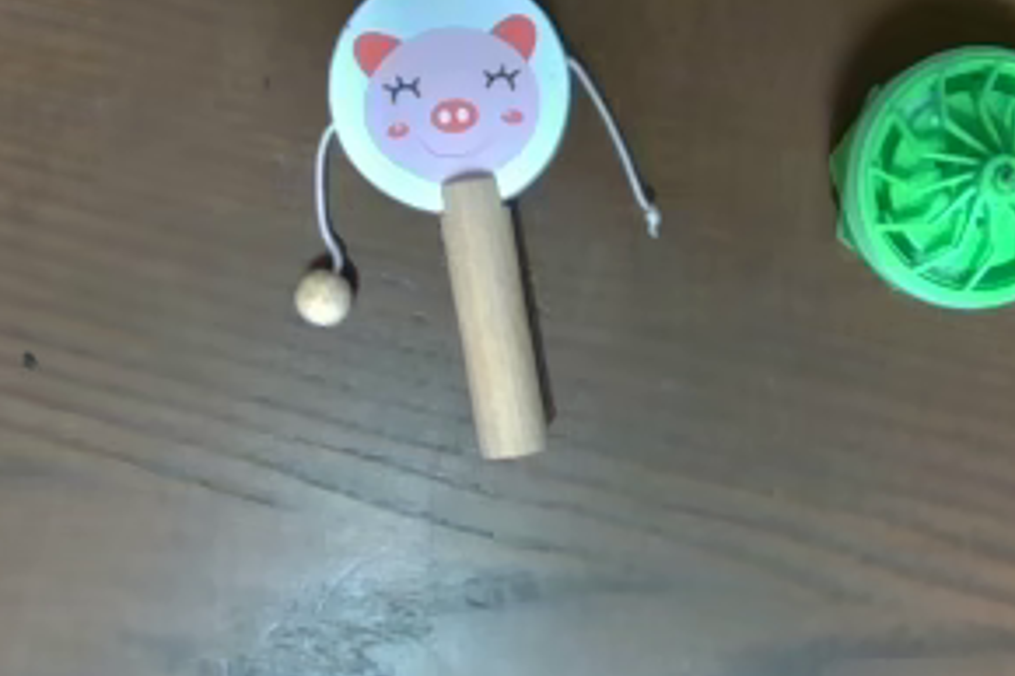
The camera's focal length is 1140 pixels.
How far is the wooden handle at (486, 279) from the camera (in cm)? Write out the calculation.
True span ≈ 5.9 cm
Opposite edges: (469, 175), (516, 455)
Apparent span = sqrt((516 - 469)^2 + (455 - 175)^2) = 284 px
Distance from the camera = focal length * true span / apparent span = 1140 * 5.9 / 284 = 23.7 cm
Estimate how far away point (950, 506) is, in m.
0.262
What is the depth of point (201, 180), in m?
0.246
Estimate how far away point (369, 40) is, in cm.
23.3
